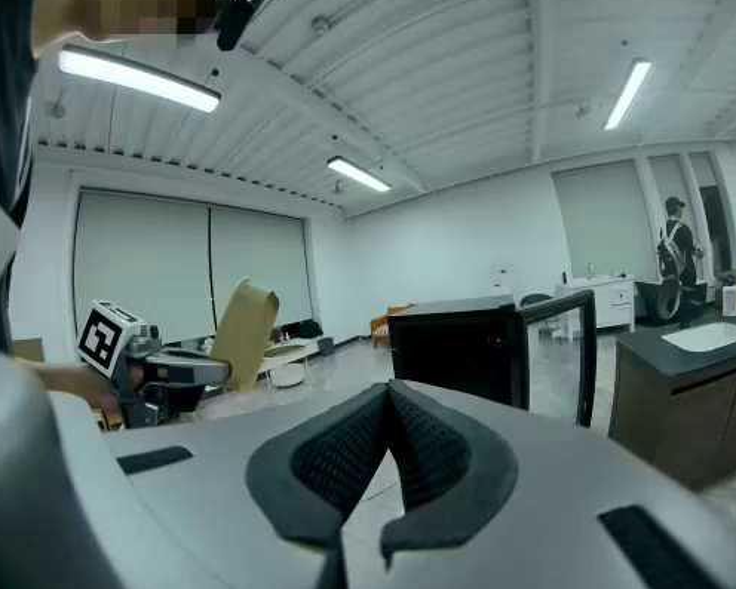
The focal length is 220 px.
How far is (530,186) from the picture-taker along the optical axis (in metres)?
2.811

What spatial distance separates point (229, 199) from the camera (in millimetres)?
2935

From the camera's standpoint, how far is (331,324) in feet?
14.902

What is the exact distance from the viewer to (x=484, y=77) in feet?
4.543

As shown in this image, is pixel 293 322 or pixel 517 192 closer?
pixel 517 192

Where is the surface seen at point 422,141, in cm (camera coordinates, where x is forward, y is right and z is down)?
(252.1, 68.8, -202.7)

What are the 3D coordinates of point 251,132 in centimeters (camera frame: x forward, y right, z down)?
(199.5, -133.6, -173.3)

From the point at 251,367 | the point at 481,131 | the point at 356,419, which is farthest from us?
the point at 481,131

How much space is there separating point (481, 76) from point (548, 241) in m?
2.565

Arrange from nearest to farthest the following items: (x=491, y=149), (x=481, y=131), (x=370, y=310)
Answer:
(x=481, y=131)
(x=491, y=149)
(x=370, y=310)

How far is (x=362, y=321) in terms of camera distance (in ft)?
16.001

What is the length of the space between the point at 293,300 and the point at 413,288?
224.8 centimetres

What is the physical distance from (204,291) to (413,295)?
134.92 inches

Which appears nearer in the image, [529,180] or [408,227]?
[529,180]

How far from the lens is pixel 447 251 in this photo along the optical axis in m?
3.722

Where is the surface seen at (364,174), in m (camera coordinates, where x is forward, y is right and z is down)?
(2.583, -0.070, -1.502)

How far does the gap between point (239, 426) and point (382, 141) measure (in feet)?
10.356

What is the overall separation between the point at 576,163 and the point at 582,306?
379.3 centimetres

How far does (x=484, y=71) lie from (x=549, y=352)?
95.19 inches

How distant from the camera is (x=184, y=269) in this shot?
265.7cm

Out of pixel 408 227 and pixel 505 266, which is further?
pixel 408 227

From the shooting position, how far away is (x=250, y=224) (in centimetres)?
344.2

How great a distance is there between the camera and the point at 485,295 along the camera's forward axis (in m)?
3.395
